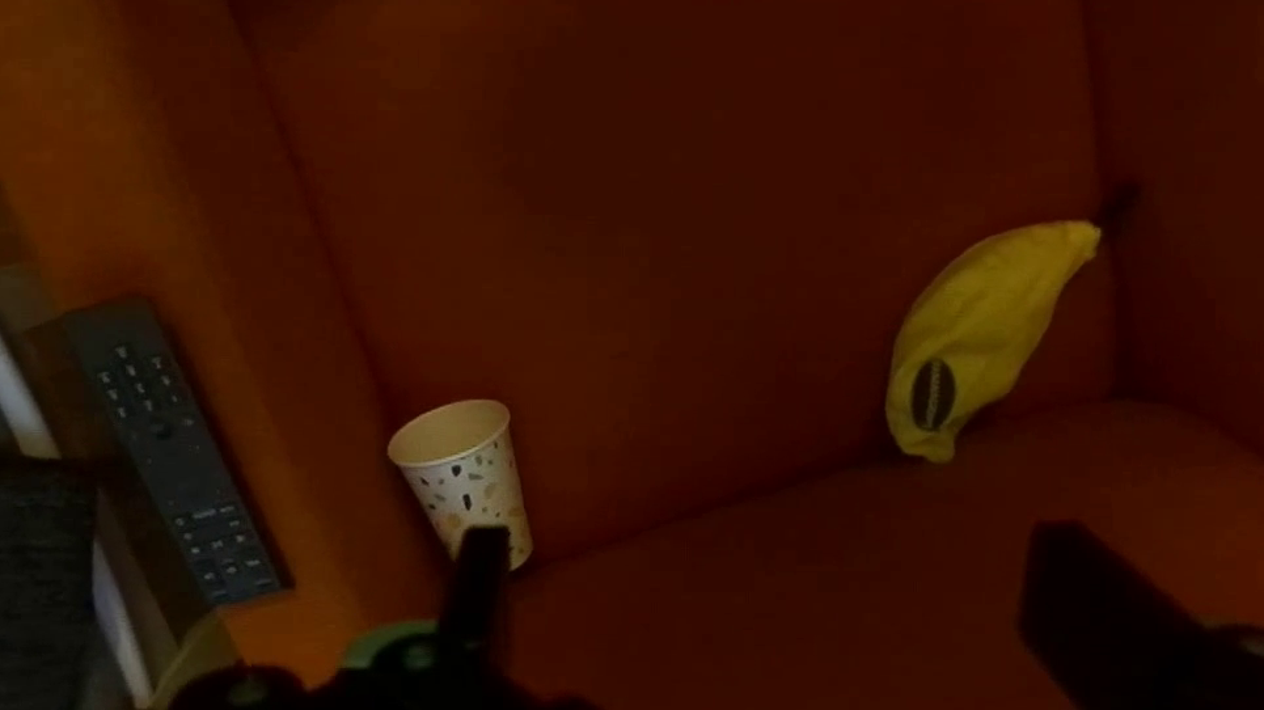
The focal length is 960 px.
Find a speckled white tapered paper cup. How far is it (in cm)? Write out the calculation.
Location: (449, 446)
Edge pixels: (416, 497), (518, 480)
Size in the image = sqrt((518 - 416)**2 + (497 - 480)**2) = 103 px
Physical size ~ 7.2 cm
Distance = focal length * physical size / size in the image = 960 * 7.2 / 103 = 67.1 cm
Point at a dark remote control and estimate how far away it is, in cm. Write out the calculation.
Location: (130, 367)
Edge pixels: (100, 305), (243, 600)
Size in the image = sqrt((243 - 100)**2 + (600 - 305)**2) = 328 px
Physical size ~ 17.3 cm
Distance = focal length * physical size / size in the image = 960 * 17.3 / 328 = 50.6 cm
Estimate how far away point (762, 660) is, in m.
0.61
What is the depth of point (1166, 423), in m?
0.69
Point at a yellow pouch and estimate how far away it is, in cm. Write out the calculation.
Location: (980, 318)
Edge pixels: (901, 446), (1037, 225)
Size in the image = sqrt((1037 - 901)**2 + (446 - 225)**2) = 259 px
Physical size ~ 18.6 cm
Distance = focal length * physical size / size in the image = 960 * 18.6 / 259 = 68.9 cm
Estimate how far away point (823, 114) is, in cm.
66.0
